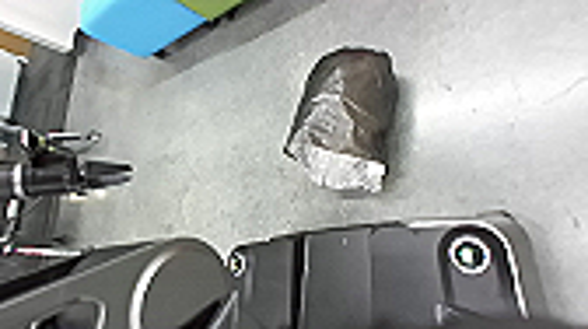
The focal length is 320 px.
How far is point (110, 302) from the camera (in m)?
0.274
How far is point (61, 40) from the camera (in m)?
2.600
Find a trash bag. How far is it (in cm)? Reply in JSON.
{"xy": [334, 145], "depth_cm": 78.5}
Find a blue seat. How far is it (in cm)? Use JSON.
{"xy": [138, 26], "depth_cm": 149.2}
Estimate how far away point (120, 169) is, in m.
0.523
